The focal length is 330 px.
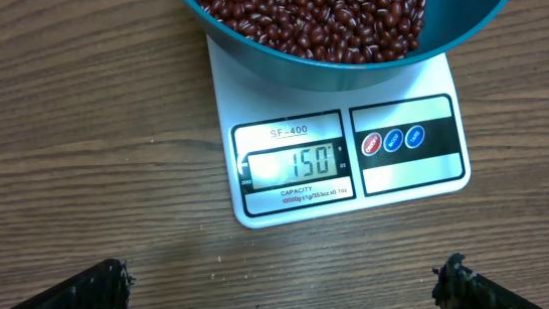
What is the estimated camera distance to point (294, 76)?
0.141m

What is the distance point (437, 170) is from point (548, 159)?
0.094 meters

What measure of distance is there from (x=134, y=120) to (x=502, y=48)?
27.1 cm

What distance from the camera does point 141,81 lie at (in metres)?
0.225

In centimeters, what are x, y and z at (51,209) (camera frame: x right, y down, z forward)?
(-13.7, 3.4, 20.5)

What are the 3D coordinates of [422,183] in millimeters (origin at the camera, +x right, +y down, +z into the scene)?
(93, 18, 200)

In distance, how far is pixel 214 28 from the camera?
0.129 metres

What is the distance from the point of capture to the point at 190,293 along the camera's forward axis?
197mm

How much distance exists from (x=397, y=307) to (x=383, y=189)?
75 millimetres

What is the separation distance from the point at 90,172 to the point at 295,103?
0.136 meters

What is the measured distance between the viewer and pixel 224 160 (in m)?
0.215

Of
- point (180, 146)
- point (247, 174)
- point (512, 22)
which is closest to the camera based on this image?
point (247, 174)

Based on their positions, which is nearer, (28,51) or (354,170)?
(354,170)

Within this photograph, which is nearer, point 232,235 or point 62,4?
point 232,235

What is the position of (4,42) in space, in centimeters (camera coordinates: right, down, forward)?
(-18.1, -7.5, 22.8)

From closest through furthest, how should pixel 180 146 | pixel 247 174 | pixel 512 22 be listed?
pixel 247 174 → pixel 180 146 → pixel 512 22

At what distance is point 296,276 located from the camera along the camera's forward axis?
7.90 inches

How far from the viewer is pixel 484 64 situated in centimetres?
23.7

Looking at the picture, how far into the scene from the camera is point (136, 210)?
0.206 m

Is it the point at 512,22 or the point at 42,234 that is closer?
the point at 42,234

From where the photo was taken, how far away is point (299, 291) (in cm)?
19.9

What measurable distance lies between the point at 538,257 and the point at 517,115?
0.100m

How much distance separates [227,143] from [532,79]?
0.752ft
